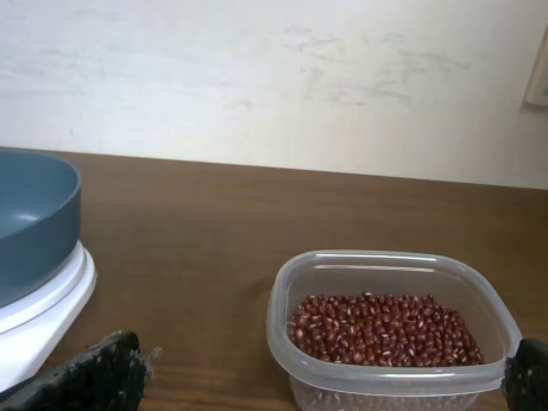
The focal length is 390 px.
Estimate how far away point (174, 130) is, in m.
0.587
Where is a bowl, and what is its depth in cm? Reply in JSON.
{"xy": [16, 185], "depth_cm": 34.2}
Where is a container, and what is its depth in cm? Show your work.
Position in the image: (353, 393)
Edges: (268, 337), (520, 337)
Apparent span = 520 - 268 = 252 px
Physical span ≈ 15.7 cm
Depth = focal length · physical span / apparent span = 390 · 15.7 / 252 = 24.3 cm
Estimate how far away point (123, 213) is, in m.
0.459
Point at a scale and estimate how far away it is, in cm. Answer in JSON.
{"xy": [5, 339], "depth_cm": 26.2}
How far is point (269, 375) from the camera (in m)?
0.284
